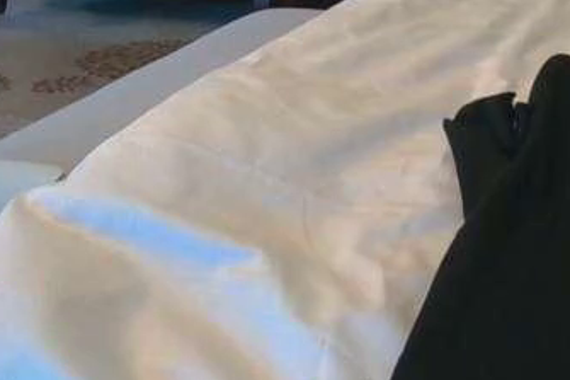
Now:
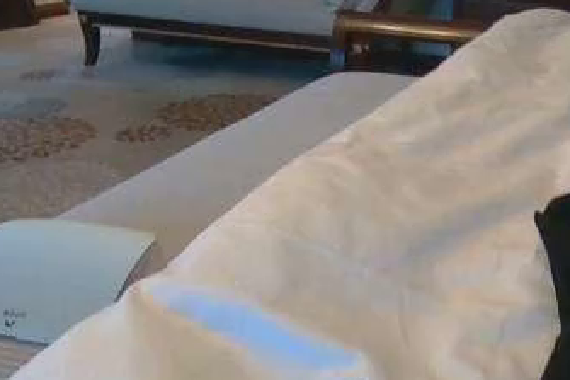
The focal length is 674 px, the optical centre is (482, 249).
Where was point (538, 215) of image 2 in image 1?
[447, 122]
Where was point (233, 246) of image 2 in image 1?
[128, 157]
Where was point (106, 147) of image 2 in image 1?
[22, 99]
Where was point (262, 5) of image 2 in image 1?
out of view
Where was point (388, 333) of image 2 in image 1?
[289, 233]
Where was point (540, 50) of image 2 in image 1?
out of view
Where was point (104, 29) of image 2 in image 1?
out of view
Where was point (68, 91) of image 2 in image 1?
out of view
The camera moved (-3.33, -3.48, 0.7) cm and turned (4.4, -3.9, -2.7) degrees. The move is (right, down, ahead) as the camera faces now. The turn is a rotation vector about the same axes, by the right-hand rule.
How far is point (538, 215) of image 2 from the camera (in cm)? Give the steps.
Match in image 1: (447, 122)
Lens distortion: small
With the camera's turn undone = (447, 122) rotated by (-4.4, 3.9, 2.7) degrees = (498, 175)
Shift in x = 498 - 538 = -40 px
Pixels from centre = 498 - 482 = 16 px
Depth = (focal length · move right - pixels from centre · move ahead) / shift = (674 · (-3.33) - 16 · 0.7) / (-40) = (-2244.42 - 11.2) / (-40) = -2255.62 / (-40) = 56.4 cm
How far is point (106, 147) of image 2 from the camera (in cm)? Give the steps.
Match in image 1: (22, 99)
Lens distortion: small
With the camera's turn undone = (22, 99) rotated by (-4.4, 3.9, 2.7) degrees = (98, 138)
Shift in y = 138 - 147 = -9 px, too small to triangulate
Estimated depth ≈ 246.5 cm
